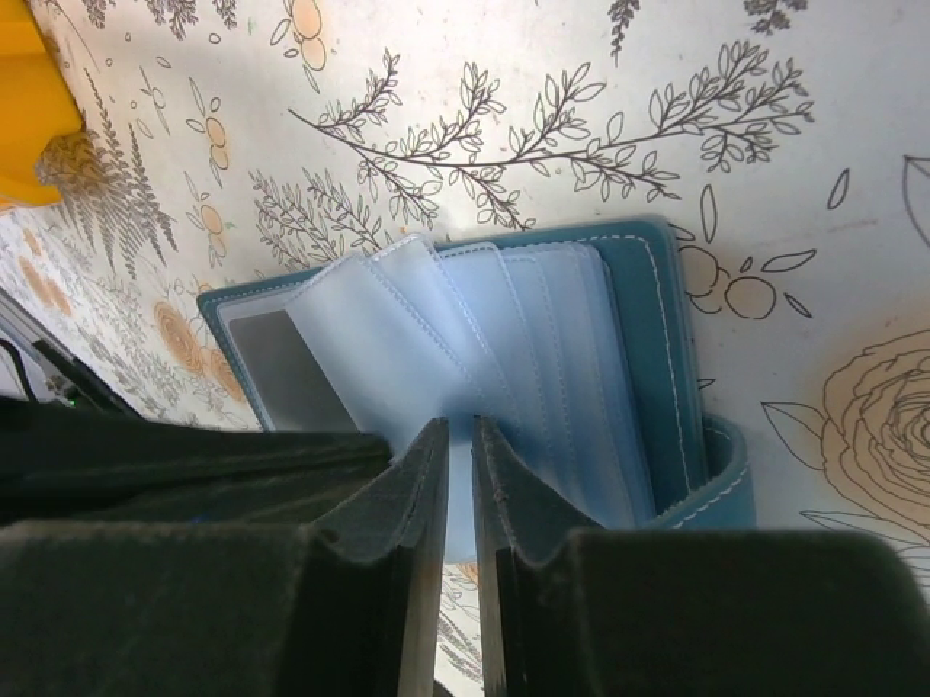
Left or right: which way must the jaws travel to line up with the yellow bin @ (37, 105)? left
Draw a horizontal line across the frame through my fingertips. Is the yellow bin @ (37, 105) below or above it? above
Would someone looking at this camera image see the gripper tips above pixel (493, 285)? no
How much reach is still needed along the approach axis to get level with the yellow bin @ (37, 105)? approximately 13.3 centimetres
